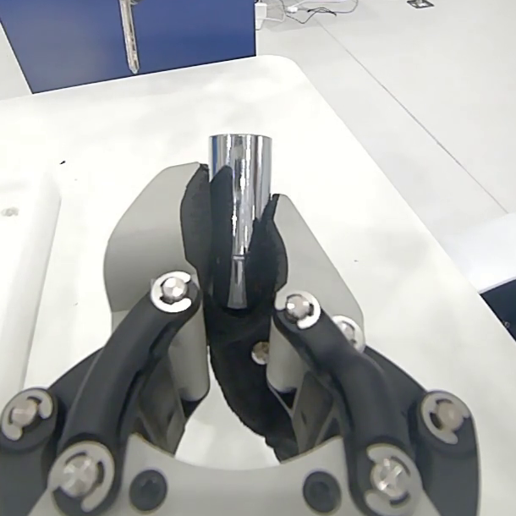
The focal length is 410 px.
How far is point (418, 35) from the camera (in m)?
2.134
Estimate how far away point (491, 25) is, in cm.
218.9
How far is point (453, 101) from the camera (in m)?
1.694
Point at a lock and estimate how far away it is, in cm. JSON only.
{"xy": [238, 200], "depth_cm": 11.7}
